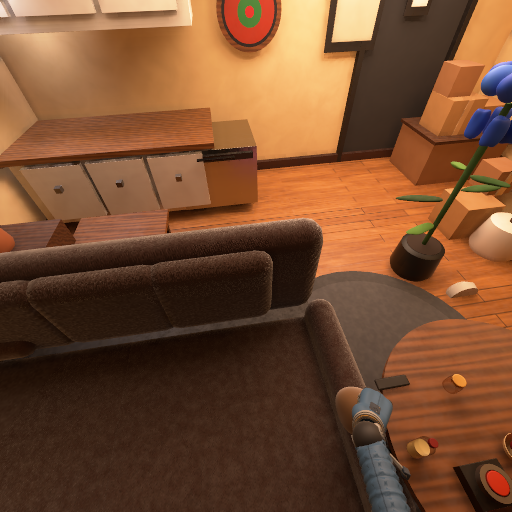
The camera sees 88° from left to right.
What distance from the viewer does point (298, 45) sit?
10.444 ft

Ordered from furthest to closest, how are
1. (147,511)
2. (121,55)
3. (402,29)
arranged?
(402,29), (121,55), (147,511)

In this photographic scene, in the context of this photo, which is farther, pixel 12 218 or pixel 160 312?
pixel 12 218

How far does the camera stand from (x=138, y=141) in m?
2.761

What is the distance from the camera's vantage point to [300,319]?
171.6cm

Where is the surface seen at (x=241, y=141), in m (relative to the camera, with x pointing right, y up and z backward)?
(-0.161, 1.268, -2.938)

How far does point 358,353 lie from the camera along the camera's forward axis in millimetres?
2130

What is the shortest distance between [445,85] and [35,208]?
5087 mm

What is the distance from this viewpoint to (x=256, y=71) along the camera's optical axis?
3308 mm

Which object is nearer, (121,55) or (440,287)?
(440,287)

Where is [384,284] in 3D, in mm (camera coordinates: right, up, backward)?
(1255, -278, -2590)

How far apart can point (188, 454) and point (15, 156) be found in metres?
3.089

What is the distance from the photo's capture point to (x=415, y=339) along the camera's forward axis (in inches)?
56.05

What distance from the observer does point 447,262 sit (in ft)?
9.184

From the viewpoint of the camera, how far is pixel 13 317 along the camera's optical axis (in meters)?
1.286

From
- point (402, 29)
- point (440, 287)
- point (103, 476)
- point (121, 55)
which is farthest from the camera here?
point (402, 29)

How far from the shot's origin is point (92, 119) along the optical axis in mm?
3219

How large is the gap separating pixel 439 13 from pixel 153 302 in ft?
14.769

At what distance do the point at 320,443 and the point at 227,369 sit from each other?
0.583 metres

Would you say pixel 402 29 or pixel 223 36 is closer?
pixel 223 36

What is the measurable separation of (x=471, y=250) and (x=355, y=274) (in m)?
1.396

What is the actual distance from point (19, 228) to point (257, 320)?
2074 millimetres

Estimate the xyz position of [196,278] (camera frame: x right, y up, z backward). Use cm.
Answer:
(-29.2, -11.0, -130.2)
